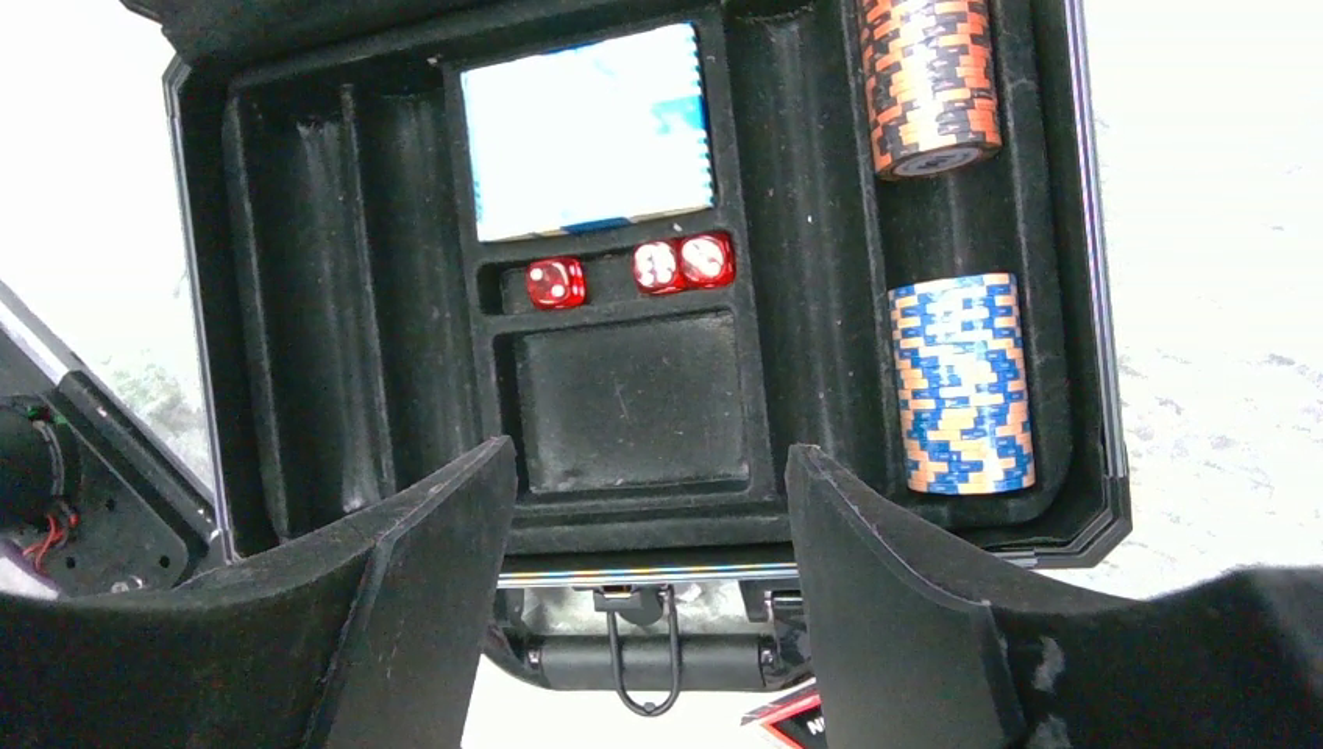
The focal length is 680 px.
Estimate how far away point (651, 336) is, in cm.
26.7
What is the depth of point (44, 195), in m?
0.34
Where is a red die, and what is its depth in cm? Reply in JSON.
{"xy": [557, 287], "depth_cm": 25.7}
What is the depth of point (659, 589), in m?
0.26
